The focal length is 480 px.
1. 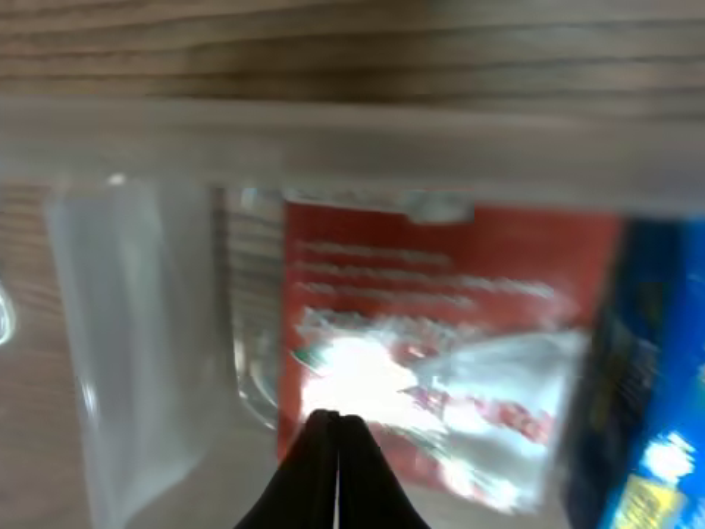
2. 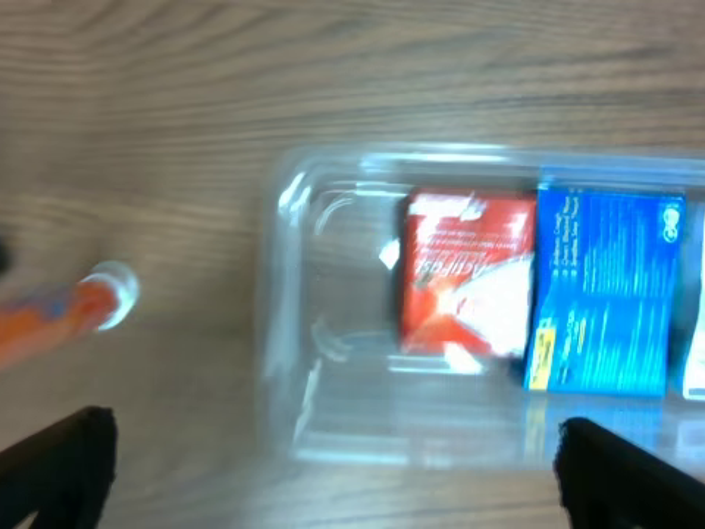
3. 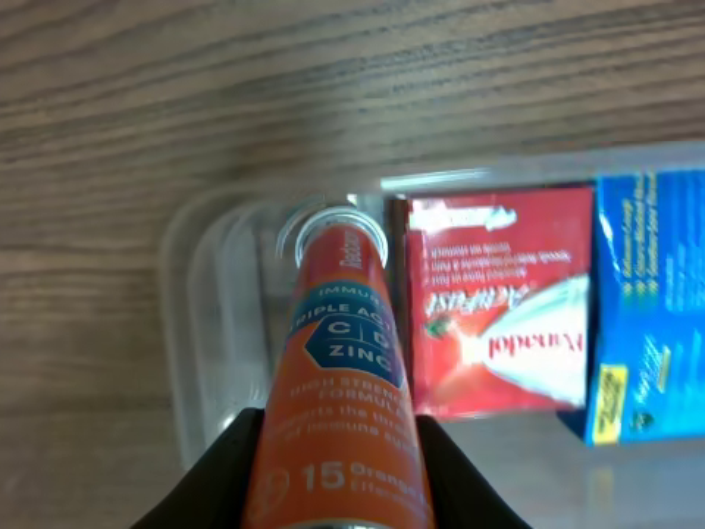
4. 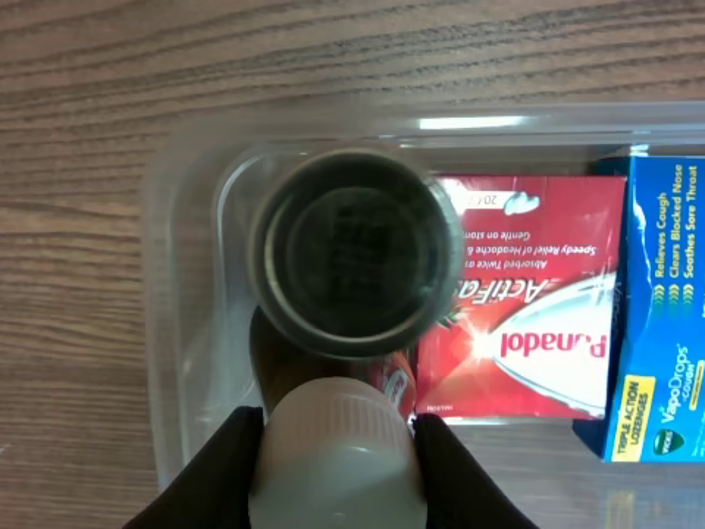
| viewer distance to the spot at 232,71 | 18.8 centimeters |
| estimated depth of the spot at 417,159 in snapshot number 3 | 20.2 centimeters |
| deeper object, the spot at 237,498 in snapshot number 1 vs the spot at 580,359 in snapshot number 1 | The spot at 237,498 in snapshot number 1 |
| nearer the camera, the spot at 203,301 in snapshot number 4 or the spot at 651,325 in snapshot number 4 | The spot at 651,325 in snapshot number 4 |
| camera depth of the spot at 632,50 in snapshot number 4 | 18.7 centimeters |
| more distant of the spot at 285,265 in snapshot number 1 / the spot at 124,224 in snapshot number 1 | The spot at 124,224 in snapshot number 1 |
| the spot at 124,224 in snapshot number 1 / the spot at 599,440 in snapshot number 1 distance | 14.6 centimeters |
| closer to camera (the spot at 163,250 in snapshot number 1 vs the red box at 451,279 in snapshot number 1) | The red box at 451,279 in snapshot number 1 |
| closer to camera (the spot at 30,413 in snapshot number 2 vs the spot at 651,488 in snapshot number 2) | The spot at 651,488 in snapshot number 2 |
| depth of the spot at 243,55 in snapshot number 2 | 28.1 centimeters |
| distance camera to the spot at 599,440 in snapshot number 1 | 11.8 centimeters |
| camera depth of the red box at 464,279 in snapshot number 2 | 26.1 centimeters |
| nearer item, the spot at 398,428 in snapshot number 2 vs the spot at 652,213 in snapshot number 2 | The spot at 652,213 in snapshot number 2 |
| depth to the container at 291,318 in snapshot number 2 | 29.5 centimeters |
